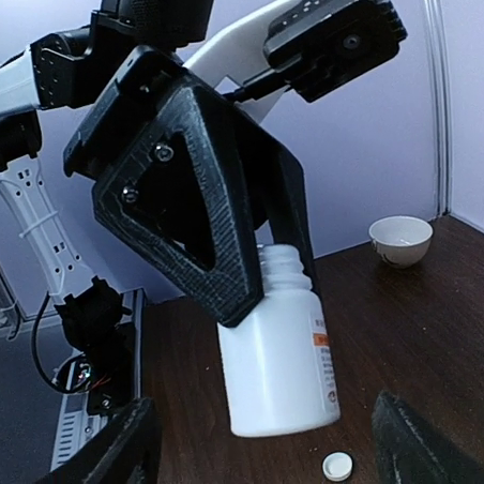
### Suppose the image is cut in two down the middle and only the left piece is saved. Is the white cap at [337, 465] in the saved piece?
no

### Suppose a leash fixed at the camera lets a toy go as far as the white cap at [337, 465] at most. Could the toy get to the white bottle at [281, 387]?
yes

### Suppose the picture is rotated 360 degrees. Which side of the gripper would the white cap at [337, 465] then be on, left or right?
right

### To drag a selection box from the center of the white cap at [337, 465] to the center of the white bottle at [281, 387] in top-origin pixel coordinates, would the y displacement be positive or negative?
negative

